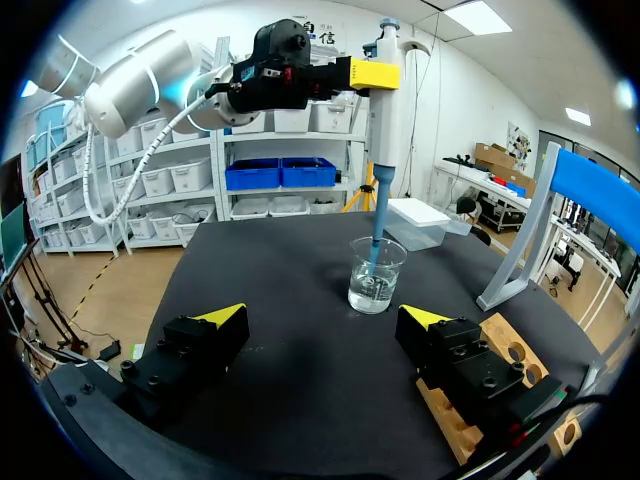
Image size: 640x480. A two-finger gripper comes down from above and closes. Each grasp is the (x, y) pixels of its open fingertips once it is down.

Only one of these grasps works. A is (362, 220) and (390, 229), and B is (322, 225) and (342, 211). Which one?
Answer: A

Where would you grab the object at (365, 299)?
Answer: [[366, 216], [391, 235]]

